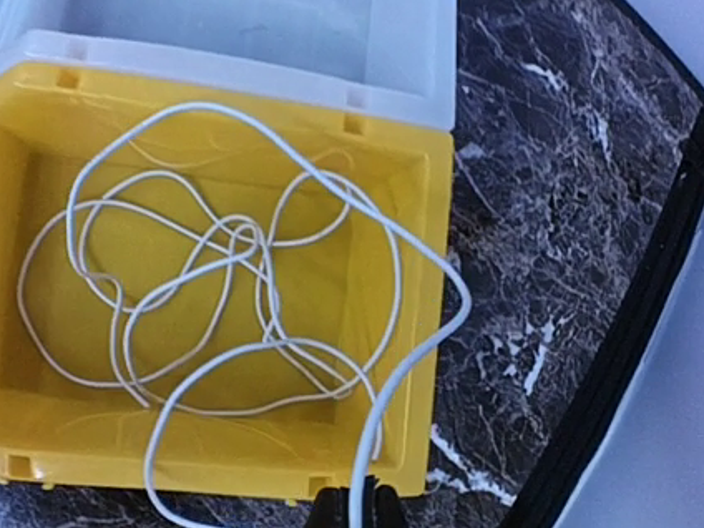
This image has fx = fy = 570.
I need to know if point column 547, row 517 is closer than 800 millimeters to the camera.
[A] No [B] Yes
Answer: B
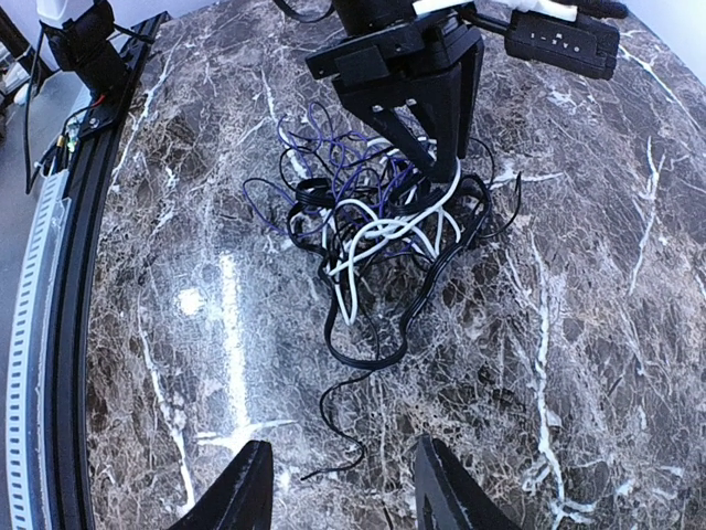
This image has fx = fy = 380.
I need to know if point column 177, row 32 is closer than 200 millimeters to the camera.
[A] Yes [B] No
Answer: B
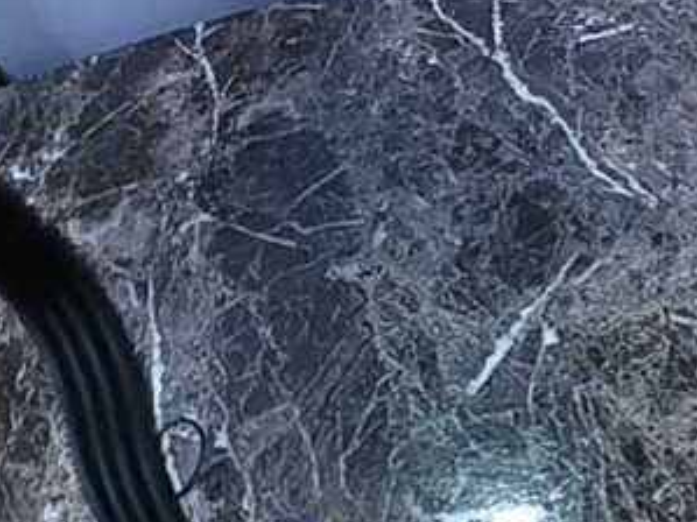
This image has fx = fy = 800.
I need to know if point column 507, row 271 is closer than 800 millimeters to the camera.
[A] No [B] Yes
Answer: B
